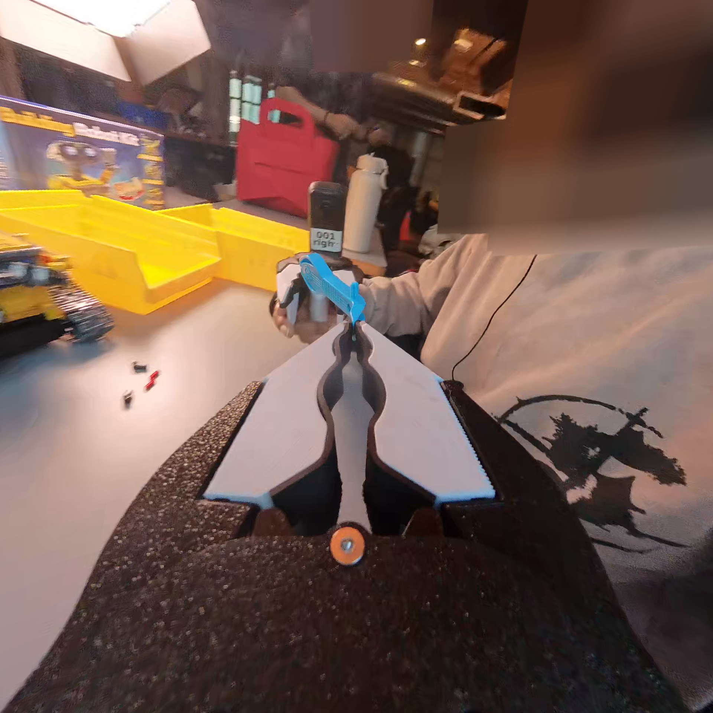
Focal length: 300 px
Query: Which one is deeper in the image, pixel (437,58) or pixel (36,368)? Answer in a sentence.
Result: Between pixel (36,368) and pixel (437,58), the object deeper in the scene is pixel (437,58).
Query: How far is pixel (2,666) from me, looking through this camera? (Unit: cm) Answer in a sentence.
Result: Measured from the camera, pixel (2,666) is 15.6 cm away.
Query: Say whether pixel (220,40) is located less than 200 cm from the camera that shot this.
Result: nope
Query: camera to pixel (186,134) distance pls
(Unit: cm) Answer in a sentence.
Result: In camera coordinates, pixel (186,134) has a depth of 86.6 cm.
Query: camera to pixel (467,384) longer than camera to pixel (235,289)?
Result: nope
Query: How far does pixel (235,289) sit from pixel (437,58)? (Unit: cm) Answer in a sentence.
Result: As the crow flies, pixel (437,58) to pixel (235,289) is 549.4 cm.
